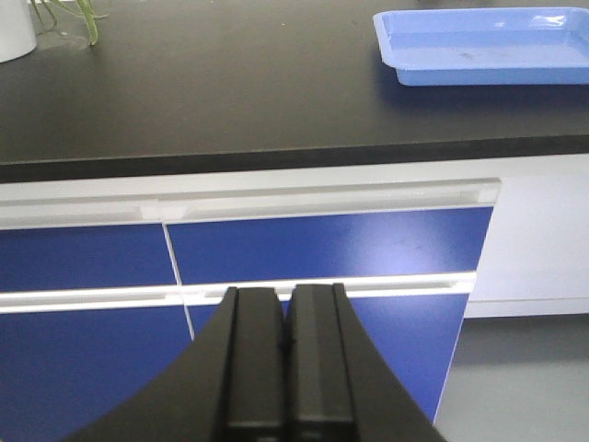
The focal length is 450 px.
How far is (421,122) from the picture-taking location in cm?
48.0

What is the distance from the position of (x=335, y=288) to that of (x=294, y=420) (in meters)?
0.045

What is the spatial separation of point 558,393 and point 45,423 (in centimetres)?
107.0

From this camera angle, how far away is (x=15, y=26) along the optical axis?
69.3 cm

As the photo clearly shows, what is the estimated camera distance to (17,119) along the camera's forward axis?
0.534 metres

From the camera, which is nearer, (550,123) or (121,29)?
(550,123)

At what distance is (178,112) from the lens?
52.5 centimetres

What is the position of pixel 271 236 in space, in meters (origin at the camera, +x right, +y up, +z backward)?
(-0.016, -0.043, -0.551)

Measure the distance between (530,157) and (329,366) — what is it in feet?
1.486

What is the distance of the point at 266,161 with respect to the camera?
45.4 cm

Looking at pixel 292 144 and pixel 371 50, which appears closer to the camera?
pixel 292 144

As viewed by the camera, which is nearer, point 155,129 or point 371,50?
point 155,129

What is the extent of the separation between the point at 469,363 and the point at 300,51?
87.6 cm

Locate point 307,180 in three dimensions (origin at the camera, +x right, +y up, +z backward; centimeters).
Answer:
(2.4, 2.2, -48.9)

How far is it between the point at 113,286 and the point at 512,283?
36.09 inches

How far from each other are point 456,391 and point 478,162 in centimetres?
79.4

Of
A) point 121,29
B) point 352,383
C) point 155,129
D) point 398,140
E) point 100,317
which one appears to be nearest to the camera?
point 352,383

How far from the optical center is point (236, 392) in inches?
3.27

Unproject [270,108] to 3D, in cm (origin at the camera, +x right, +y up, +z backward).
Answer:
(-1.8, 10.8, -52.6)

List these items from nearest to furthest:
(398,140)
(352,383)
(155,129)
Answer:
(352,383), (398,140), (155,129)

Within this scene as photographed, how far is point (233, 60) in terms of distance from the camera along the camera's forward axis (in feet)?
2.179

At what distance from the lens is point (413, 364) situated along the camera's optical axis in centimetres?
71.1

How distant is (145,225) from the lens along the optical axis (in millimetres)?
536
